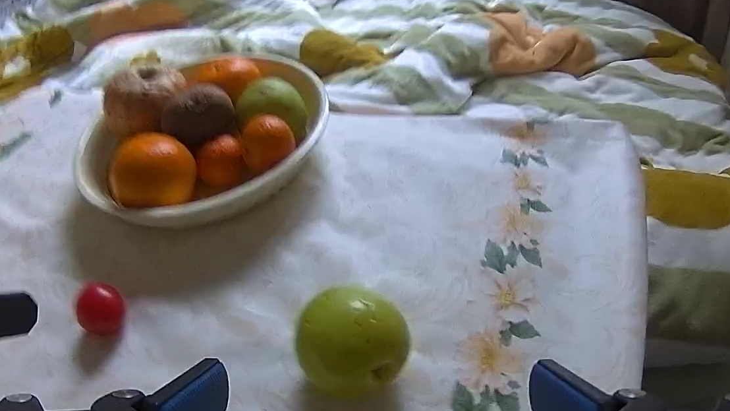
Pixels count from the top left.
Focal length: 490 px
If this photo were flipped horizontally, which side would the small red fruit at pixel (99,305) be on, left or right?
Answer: Right.
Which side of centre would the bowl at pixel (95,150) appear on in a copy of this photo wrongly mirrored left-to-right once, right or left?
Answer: Right.
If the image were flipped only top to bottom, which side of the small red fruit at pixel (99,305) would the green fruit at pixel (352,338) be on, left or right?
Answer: Right.
